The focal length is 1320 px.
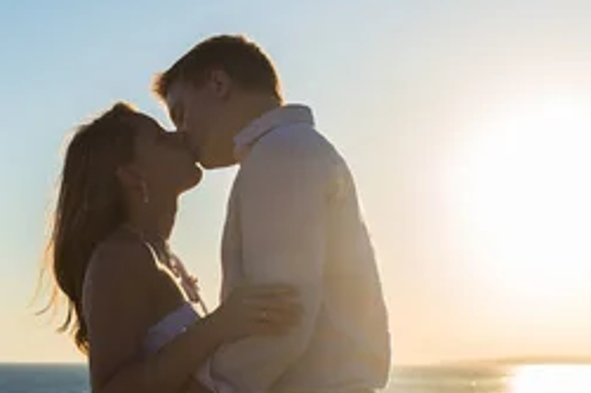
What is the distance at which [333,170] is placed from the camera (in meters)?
3.98

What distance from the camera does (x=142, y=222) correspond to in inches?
176

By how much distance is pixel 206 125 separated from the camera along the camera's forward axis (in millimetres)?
4235

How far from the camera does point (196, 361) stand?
4053 mm

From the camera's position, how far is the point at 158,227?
14.9 feet

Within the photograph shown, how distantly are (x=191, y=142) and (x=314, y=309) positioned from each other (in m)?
0.79

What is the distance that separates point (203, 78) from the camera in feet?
13.8

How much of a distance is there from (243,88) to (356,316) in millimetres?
797

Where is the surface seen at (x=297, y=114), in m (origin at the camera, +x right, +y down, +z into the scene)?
(0.01, -0.25, 4.07)

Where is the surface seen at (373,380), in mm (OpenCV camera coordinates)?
(231, 554, 4030)

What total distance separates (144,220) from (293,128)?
0.78m

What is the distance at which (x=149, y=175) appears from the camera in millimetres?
4426

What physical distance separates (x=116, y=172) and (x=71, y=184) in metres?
0.16

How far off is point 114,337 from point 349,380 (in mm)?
807

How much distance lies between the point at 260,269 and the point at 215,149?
0.55 meters

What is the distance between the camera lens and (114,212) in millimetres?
4412

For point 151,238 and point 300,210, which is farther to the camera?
point 151,238

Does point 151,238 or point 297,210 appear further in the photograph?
point 151,238

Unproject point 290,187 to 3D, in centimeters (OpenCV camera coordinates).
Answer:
(-1, -3, 383)

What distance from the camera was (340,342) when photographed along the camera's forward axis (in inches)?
156
